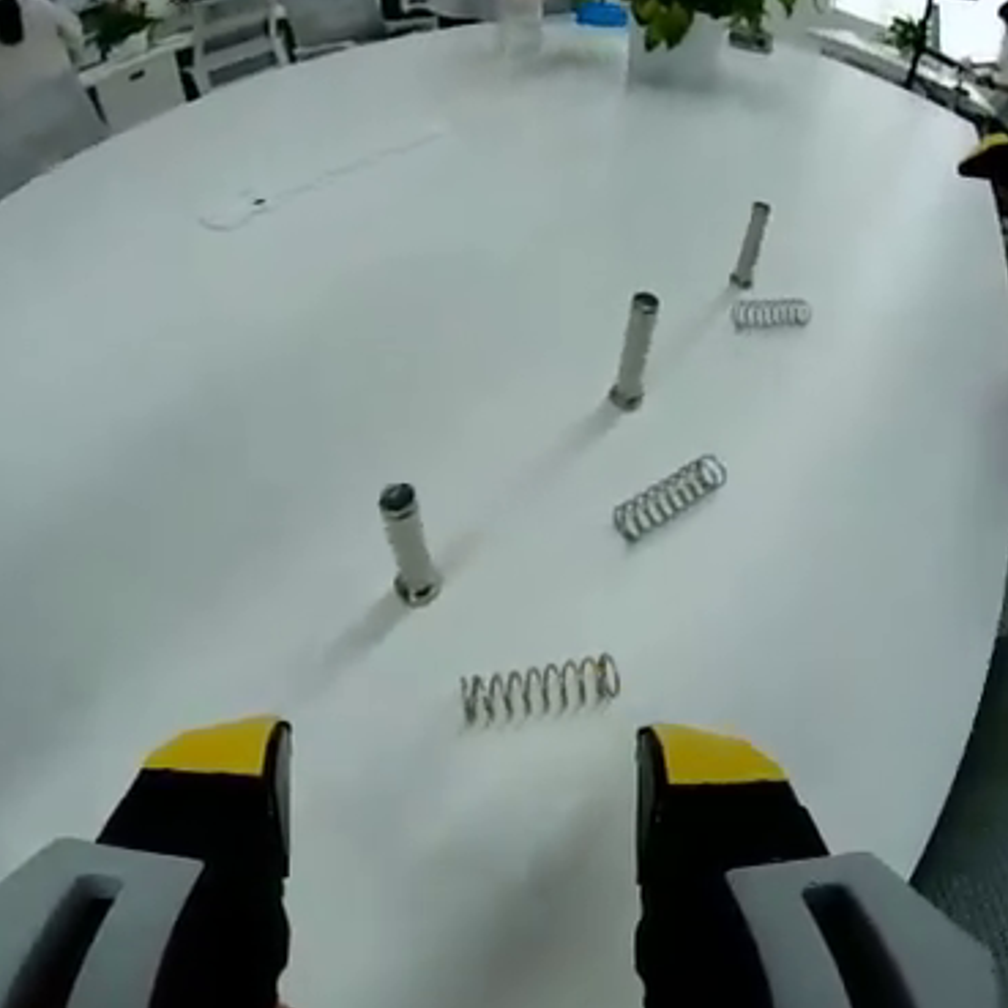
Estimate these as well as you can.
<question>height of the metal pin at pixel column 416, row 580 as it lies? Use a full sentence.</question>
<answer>The metal pin at pixel column 416, row 580 rises 2.3 inches from the table.</answer>
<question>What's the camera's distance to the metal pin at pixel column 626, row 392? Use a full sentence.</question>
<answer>The depth at the metal pin at pixel column 626, row 392 is 10.2 inches.</answer>
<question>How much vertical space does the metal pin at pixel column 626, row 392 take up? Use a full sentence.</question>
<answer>The metal pin at pixel column 626, row 392 stands 2.3 inches high.</answer>
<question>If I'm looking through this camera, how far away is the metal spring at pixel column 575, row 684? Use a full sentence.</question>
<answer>Measured from the camera, the metal spring at pixel column 575, row 684 is 7.4 inches away.</answer>
